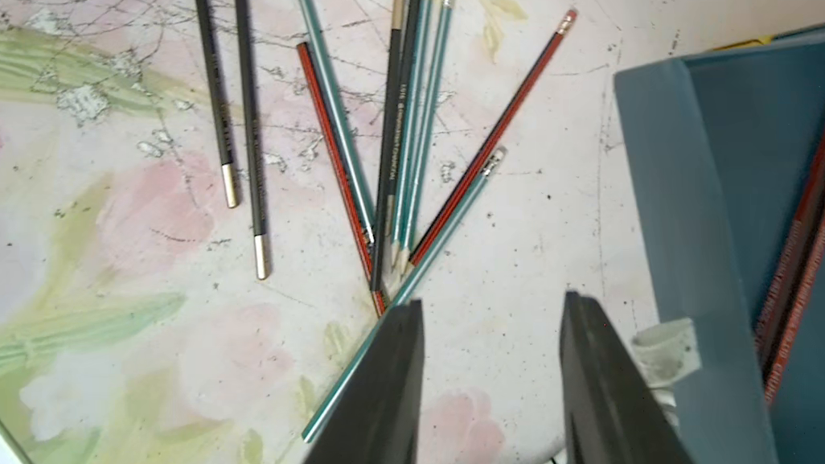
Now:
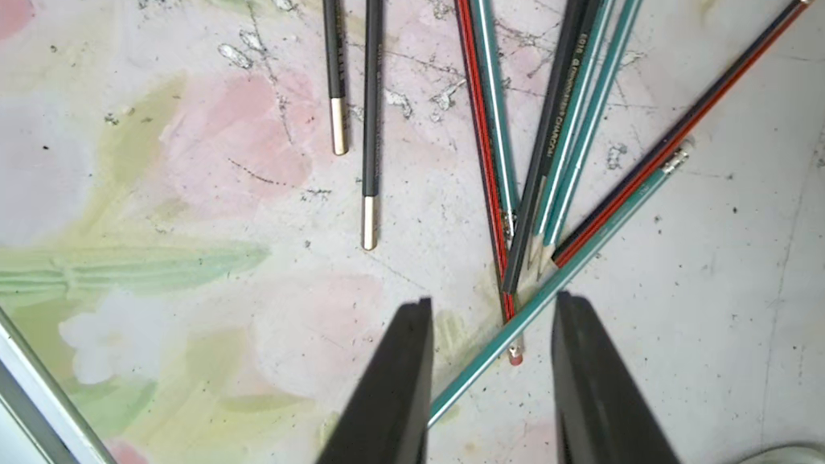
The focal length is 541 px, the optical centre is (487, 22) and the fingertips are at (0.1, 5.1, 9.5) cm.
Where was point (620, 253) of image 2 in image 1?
[465, 248]
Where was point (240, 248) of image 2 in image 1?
[163, 298]
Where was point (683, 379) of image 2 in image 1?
[539, 347]
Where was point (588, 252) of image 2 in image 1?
[439, 251]
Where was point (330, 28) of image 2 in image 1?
[217, 115]
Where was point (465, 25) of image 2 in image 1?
[317, 95]
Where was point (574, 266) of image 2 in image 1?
[429, 264]
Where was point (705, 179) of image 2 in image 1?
[520, 177]
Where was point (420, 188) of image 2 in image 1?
[299, 224]
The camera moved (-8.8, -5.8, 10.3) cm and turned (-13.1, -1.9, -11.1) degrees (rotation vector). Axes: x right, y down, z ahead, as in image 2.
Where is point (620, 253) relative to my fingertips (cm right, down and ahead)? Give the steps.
Match in image 1: (465, 248)
Lens distortion: small
Without the rotation = (465, 248) rotated by (13.1, 1.9, 11.1) degrees = (455, 108)
Parallax in x = 455 - 620 = -165 px
Pixels from centre = 455 - 487 = -32 px
Depth = (focal length * move right - pixels from centre * move ahead) / parallax = (541 * (-8.8) - (-32) * 10.3) / (-165) = (-4760.8 - (-329.6)) / (-165) = -4431.2 / (-165) = 26.9 cm
Right of the camera: about 6.6 cm
Down from the camera: about 10.7 cm
Offset = (right, down, depth) - fingertips = (6.6, 10.7, 26.9) - (0.1, 5.1, 9.5) = (6.5, 5.6, 17.4) cm
Between the fingers? no
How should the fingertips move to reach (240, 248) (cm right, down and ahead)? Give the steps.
Match in image 1: (163, 298)
Lens distortion: small
Without the rotation = (163, 298) rotated by (13.1, 1.9, 11.1) degrees = (177, 95)
Parallax in y = 95 - 248 = -153 px
Pixels from centre = 95 - 22 = 73 px
Depth = (focal length * move down - pixels from centre * move ahead) / parallax = (541 * (-5.8) - 73 * 10.3) / (-153) = (-3137.8 - 751.9) / (-153) = -3889.7 / (-153) = 25.4 cm
Right of the camera: about -11.6 cm
Down from the camera: about 9.9 cm
Offset = (right, down, depth) - fingertips = (-11.6, 9.9, 25.4) - (0.1, 5.1, 9.5) = (-11.7, 4.8, 15.9) cm
Between the fingers? no
